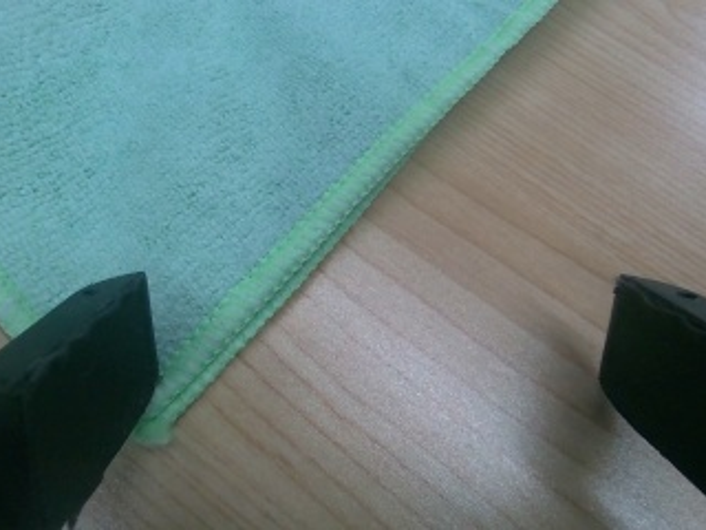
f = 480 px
> which one is more distant the point at x=69, y=239 or the cloth at x=175, y=142
[A] the cloth at x=175, y=142
[B] the point at x=69, y=239
A
> The point at x=678, y=62 and the point at x=281, y=321: which of them is farther from the lens?
[A] the point at x=281, y=321
[B] the point at x=678, y=62
B
> How far apart are the point at x=69, y=239 and the cloth at x=175, y=142 in real space, point to point?
[A] 36 mm
[B] 133 mm
[C] 69 mm
[D] 259 mm
A
> How far into the scene is the point at x=656, y=87, counting from the camera?
[A] 313 mm
[B] 208 mm
[C] 139 mm
[D] 469 mm
C
> Depth of the point at x=634, y=89 from the viewer?
[A] 138 mm
[B] 274 mm
A
> Please compute the straight-line distance between the point at x=656, y=87 and the point at x=678, y=62.
[A] 14 mm
[B] 24 mm
[C] 44 mm
[D] 79 mm
A
